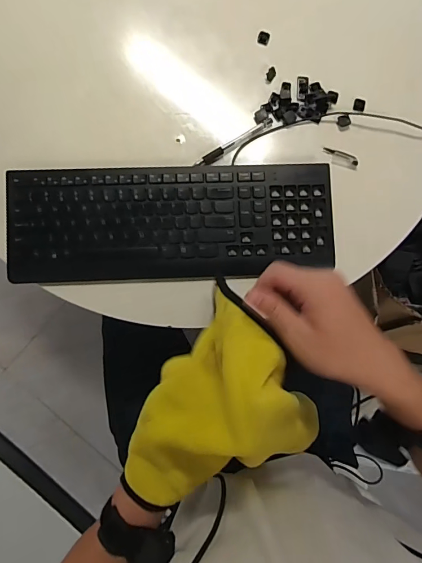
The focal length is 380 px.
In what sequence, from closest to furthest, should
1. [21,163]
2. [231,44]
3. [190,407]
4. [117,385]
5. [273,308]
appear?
[273,308]
[190,407]
[21,163]
[231,44]
[117,385]

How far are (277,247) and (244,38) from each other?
12.14 inches

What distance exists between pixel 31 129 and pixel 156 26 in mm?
233

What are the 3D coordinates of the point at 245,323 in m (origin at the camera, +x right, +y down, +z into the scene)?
(0.033, 0.040, 0.362)

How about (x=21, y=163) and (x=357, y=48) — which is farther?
(x=357, y=48)

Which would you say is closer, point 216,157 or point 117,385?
point 216,157

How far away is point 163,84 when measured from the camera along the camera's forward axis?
52.7 centimetres

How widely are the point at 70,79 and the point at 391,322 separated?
70.7 cm

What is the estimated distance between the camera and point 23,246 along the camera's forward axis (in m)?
0.48

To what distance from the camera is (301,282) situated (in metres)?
0.35

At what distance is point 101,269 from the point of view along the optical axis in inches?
19.13

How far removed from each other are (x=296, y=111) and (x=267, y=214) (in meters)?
0.16

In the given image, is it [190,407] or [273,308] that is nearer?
[273,308]

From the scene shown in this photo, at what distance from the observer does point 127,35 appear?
53.3 centimetres

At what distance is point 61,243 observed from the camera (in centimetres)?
48.3

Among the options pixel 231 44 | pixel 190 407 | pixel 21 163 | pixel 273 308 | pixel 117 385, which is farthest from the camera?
pixel 117 385

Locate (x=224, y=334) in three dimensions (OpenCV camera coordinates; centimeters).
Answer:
(1.3, 5.1, 36.5)

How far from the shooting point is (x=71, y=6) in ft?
1.75

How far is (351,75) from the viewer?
0.56m

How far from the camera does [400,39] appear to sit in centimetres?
55.3

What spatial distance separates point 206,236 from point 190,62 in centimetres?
25.8

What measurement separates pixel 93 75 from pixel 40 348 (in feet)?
2.85

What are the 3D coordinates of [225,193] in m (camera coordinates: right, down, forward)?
(0.019, -0.115, 0.497)
